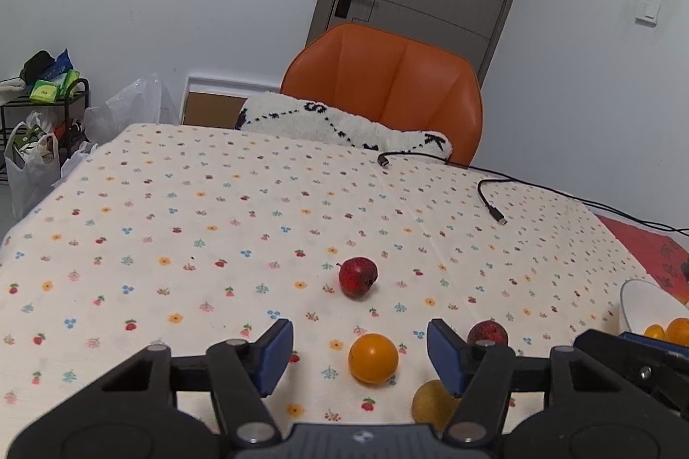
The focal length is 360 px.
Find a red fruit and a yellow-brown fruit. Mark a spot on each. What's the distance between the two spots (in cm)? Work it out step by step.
Red fruit: pixel (357, 276), depth ~ 22.0 cm
Yellow-brown fruit: pixel (431, 405), depth ~ 15.3 cm
Difference in the image plane ~ 6.4 cm
Depth difference = 22.0 - 15.3 = 6.7 cm
Straight-line distance = sqrt(difference in the image plane**2 + depth difference**2) = sqrt(6.4**2 + 6.7**2) = 9.3 cm
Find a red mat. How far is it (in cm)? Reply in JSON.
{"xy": [652, 247], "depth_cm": 55.1}
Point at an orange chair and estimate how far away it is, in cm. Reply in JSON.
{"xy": [389, 82], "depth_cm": 82.9}
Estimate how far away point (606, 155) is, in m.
0.97
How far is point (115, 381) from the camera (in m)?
0.07
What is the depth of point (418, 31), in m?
1.44
